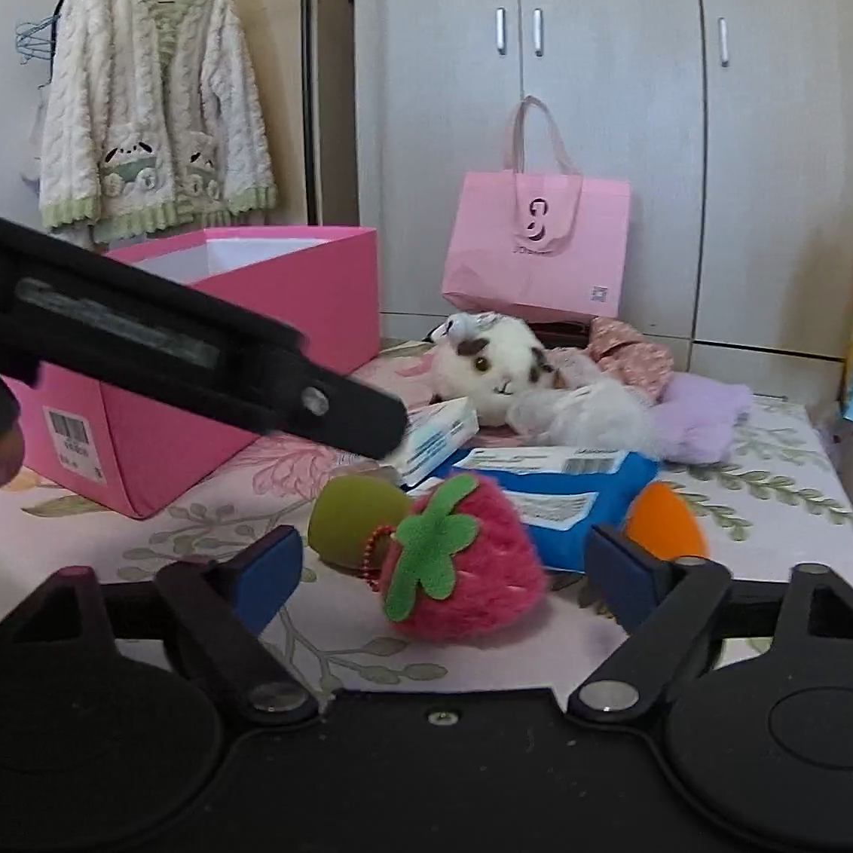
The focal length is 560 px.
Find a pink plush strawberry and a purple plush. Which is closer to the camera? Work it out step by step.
Pink plush strawberry: at (463, 572), depth ≈ 18.1 cm
Purple plush: at (698, 412), depth ≈ 30.0 cm
Comparison: 18.1 < 30.0
Answer: pink plush strawberry
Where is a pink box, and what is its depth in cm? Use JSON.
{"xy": [124, 450], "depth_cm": 24.1}
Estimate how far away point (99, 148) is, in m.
0.864
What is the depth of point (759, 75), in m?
0.790
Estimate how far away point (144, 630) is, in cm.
7.7
